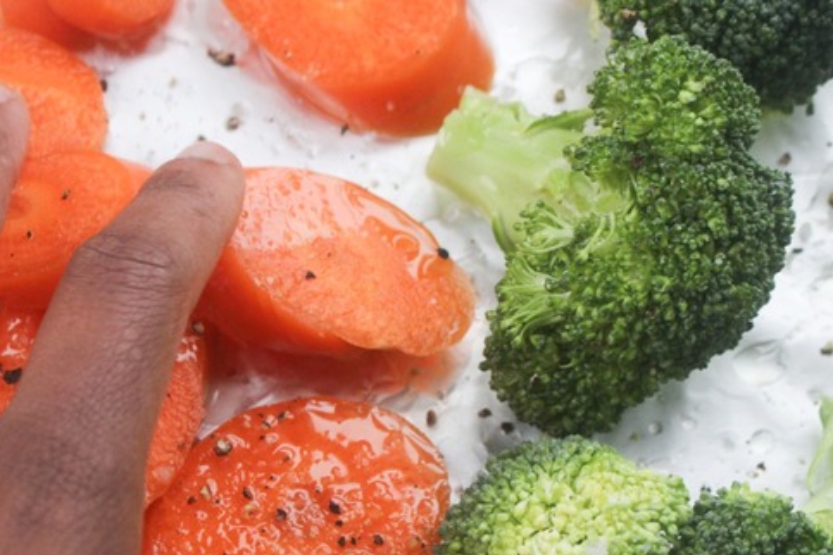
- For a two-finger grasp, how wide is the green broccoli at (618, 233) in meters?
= 0.055
